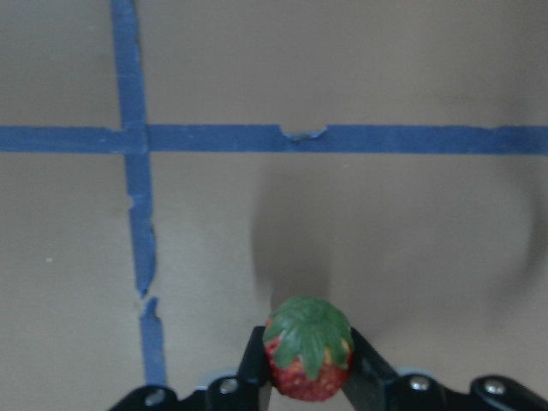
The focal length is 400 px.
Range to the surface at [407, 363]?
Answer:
About 15.9 cm from the camera.
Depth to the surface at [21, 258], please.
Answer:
Approximately 16.3 cm.
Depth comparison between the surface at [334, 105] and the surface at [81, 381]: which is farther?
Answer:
It's the surface at [81, 381].
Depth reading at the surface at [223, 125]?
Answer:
14.4 cm or so.
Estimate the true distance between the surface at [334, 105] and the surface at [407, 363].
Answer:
approx 10.5 cm
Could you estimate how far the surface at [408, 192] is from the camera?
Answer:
The depth is 14.3 cm.
